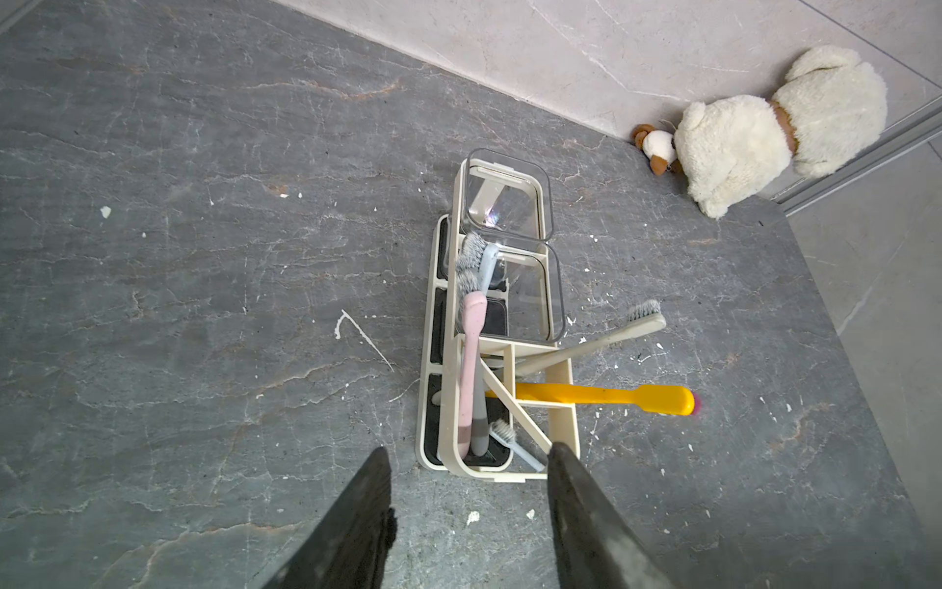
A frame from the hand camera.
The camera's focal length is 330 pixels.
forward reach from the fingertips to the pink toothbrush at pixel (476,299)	12.8 cm
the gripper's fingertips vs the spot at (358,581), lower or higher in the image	higher
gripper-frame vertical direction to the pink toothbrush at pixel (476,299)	down
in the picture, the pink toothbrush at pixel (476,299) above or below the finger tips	above
